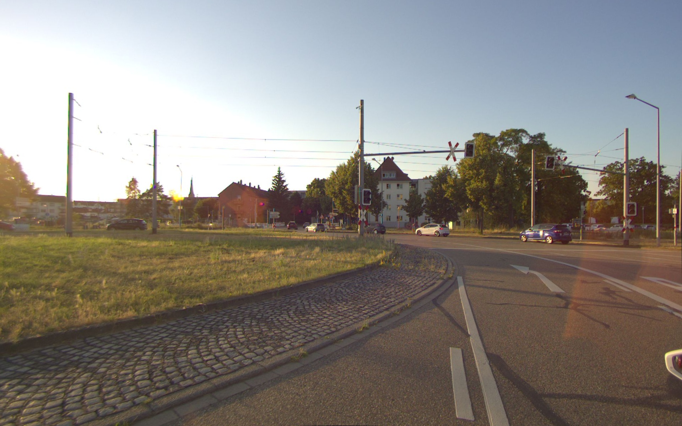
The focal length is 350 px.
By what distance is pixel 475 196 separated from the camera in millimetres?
43448

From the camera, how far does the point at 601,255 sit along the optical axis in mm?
14883

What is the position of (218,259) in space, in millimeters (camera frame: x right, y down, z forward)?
(-3415, 1160, 9591)

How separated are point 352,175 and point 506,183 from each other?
68.8ft

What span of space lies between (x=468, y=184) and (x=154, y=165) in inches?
1254

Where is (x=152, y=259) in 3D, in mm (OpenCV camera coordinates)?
(-4936, 1097, 9046)

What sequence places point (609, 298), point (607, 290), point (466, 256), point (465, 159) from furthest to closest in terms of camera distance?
point (465, 159) → point (466, 256) → point (607, 290) → point (609, 298)

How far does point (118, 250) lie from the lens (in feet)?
35.4

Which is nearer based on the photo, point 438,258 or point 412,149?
point 438,258

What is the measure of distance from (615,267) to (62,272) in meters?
14.8

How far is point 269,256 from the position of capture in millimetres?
10071

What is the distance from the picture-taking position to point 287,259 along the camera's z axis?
32.6 ft

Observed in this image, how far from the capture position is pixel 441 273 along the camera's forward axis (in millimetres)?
8767

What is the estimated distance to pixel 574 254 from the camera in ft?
49.1

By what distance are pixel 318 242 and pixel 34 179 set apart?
69.6 metres

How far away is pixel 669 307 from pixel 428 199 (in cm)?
5320

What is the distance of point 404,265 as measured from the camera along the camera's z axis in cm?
995

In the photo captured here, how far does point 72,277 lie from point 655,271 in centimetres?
1496

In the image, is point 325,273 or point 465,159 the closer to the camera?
point 325,273

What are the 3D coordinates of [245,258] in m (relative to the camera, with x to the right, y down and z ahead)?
(-2.73, 1.14, 9.74)

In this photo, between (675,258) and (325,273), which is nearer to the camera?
(325,273)

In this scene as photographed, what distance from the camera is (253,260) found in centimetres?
966

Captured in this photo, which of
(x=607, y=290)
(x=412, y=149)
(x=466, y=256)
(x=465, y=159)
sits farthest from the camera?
(x=465, y=159)
